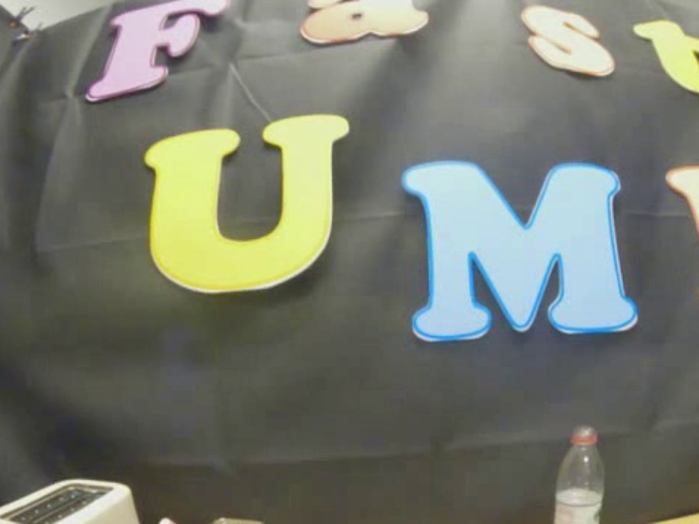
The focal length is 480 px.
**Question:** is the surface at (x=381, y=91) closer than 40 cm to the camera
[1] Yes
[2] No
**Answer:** [2] No

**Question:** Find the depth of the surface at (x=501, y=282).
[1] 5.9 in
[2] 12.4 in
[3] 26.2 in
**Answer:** [3] 26.2 in

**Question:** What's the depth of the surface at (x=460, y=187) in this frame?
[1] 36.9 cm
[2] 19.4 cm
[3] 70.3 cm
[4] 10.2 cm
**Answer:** [3] 70.3 cm

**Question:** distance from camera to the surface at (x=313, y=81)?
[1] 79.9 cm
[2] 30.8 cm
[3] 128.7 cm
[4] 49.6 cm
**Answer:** [1] 79.9 cm

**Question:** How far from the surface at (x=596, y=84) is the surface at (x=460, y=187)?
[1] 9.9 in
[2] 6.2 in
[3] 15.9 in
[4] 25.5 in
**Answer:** [3] 15.9 in

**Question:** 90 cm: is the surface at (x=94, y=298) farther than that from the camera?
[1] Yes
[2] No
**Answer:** [2] No

